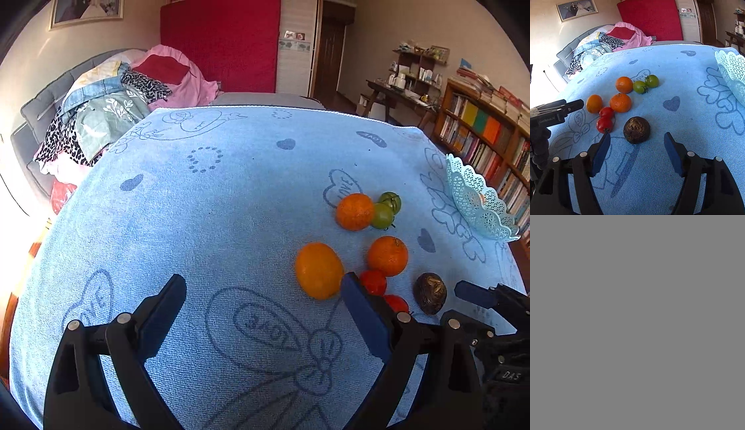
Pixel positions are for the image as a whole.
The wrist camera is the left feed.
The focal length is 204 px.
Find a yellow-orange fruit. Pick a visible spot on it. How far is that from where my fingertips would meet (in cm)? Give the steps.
Where the fingertips would meet: at (263, 271), depth ≈ 13.1 cm
Yellow-orange fruit: at (319, 270), depth ≈ 13.5 cm
Forward = object depth − fingertip depth = 13.5 − 13.1 = 0.4 cm
Right of the fingertips ≈ 3.9 cm
Down from the fingertips ≈ 0.1 cm
Total distance = √(forward² + right² + down²) = √(0.4² + 3.9² + 0.1²) = 3.9 cm
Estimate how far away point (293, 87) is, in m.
2.74
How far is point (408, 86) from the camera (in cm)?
148.8
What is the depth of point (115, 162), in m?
0.25
